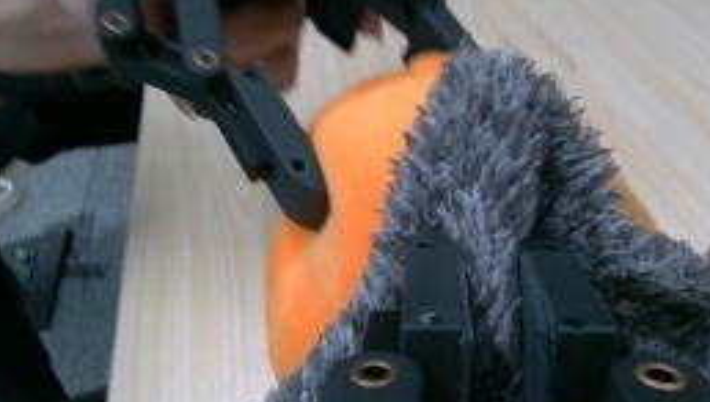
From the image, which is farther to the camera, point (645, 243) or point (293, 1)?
point (293, 1)

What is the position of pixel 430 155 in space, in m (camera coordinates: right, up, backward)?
(0.014, 0.008, -0.110)

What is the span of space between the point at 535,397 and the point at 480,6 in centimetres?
43.5

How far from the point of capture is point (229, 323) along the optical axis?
0.934 feet

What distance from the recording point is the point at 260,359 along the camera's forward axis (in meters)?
0.265

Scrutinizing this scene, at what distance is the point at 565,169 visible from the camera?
0.109 meters

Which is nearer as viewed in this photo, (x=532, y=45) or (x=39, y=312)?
(x=532, y=45)

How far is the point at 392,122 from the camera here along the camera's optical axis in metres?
0.150

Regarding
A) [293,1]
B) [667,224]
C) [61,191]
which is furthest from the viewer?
[61,191]

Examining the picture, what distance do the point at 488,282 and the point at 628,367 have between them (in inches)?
1.11

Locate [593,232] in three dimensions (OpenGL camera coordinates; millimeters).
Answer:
(42, -5, -100)

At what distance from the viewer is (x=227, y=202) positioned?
1.159 ft

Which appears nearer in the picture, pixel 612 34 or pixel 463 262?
pixel 463 262

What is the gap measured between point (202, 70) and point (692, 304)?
0.401 ft

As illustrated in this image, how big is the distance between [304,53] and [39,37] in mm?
219

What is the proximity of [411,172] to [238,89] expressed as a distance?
6.3 cm

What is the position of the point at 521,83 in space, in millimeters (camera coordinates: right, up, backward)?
(32, 23, -114)

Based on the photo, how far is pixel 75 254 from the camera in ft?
4.712

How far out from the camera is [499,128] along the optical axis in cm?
10.6

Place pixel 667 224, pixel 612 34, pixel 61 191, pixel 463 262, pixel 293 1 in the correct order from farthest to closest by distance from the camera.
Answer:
pixel 61 191, pixel 612 34, pixel 667 224, pixel 293 1, pixel 463 262

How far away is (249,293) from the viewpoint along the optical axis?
29.6 centimetres

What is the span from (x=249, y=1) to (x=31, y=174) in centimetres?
173.6

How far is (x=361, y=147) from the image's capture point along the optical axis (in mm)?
147
